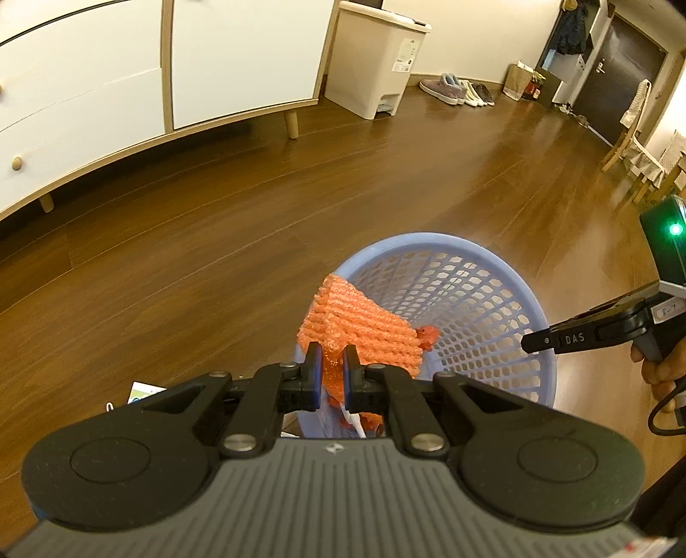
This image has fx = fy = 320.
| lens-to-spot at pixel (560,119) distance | 2.272 m |
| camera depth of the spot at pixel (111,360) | 0.367 m |
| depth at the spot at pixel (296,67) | 0.585 m |
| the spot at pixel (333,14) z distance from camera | 0.519 m |
